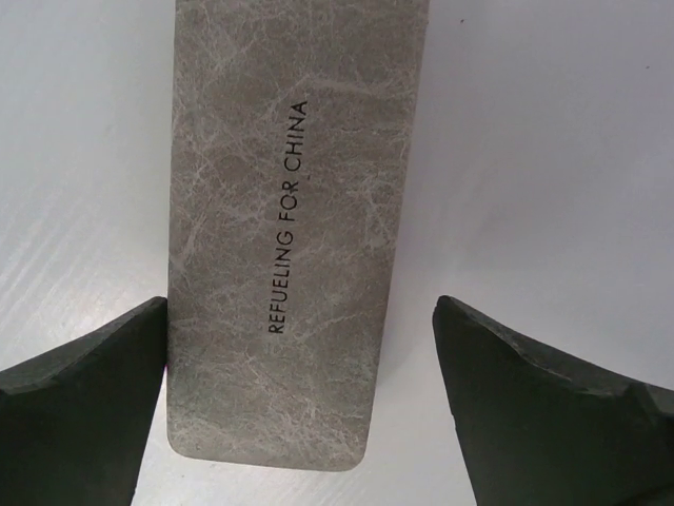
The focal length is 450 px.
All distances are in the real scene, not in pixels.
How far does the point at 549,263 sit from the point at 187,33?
0.140m

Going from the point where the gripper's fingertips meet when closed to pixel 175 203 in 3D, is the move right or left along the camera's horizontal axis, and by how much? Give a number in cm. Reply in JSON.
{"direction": "left", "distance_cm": 3.4}

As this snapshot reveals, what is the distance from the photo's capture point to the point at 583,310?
0.173 meters

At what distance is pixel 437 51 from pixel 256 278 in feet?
0.308

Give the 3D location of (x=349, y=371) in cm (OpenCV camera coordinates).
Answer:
(0.3, 3.6, 13.7)

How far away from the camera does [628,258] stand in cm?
16.9

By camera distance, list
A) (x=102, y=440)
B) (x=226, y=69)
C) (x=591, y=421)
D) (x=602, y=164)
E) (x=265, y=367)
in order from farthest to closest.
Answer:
(x=602, y=164) → (x=265, y=367) → (x=226, y=69) → (x=102, y=440) → (x=591, y=421)

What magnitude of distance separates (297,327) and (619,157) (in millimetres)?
124

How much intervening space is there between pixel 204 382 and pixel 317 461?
44 mm

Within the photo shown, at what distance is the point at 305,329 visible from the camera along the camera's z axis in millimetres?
133

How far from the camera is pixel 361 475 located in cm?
18.6

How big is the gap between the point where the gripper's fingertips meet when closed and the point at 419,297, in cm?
4.6

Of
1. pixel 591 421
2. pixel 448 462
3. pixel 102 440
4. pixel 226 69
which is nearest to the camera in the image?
pixel 591 421

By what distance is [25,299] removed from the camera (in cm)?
16.2

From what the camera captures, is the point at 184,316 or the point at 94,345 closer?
the point at 94,345

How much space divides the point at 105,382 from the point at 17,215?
9.8 centimetres

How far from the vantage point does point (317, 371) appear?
0.137m

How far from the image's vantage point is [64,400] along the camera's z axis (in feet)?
0.256

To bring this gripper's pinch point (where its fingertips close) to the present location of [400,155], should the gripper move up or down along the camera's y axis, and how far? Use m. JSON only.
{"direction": "up", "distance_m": 0.043}

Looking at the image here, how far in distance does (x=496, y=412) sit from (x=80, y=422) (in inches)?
3.43

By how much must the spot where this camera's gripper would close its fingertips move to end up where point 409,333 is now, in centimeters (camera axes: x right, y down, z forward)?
(3.8, 1.3, 2.3)

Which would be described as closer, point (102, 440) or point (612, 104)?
point (102, 440)

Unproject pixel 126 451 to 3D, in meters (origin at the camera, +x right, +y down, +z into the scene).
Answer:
(-0.051, 0.048, 0.106)

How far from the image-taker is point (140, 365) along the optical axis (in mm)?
115

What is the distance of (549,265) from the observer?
168 mm

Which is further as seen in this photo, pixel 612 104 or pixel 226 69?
pixel 612 104

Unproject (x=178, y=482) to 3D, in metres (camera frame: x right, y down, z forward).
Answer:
(-0.066, 0.096, 0.184)
